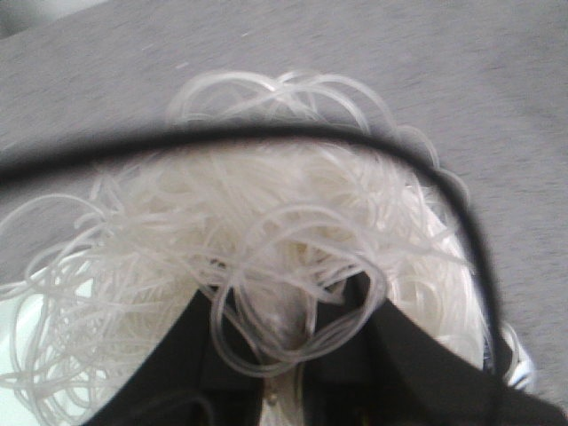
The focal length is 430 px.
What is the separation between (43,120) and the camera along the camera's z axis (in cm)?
36.8

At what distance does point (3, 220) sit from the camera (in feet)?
1.11

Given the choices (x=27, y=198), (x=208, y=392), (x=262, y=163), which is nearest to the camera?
(x=208, y=392)

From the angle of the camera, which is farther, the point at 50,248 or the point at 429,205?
the point at 429,205

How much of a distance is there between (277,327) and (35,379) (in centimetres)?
23.6

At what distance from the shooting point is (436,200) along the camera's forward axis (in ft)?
1.22

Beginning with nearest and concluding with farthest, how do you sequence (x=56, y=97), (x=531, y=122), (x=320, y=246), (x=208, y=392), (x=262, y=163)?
(x=208, y=392)
(x=320, y=246)
(x=262, y=163)
(x=56, y=97)
(x=531, y=122)

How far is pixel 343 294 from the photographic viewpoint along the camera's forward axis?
0.10m

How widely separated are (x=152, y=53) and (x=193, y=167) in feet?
0.95

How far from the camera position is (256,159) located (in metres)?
0.17

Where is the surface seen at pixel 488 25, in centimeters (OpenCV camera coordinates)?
(21.8, -17.9, 46.9)

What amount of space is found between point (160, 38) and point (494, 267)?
0.36 meters

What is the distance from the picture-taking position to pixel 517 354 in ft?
0.99

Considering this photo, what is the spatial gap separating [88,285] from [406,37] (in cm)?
37.6

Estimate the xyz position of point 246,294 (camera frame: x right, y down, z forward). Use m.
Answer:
(-0.009, 0.023, 0.098)

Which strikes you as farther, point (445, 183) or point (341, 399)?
point (445, 183)

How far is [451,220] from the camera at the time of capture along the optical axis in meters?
0.37

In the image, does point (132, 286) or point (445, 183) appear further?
point (445, 183)

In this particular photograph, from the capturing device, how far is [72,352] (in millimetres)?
238

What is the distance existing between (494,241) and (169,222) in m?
0.28

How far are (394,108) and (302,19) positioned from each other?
0.453 feet

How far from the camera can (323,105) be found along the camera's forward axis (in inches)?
16.09

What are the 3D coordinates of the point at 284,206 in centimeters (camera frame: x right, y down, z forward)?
(0.0, 0.4, 14.6)
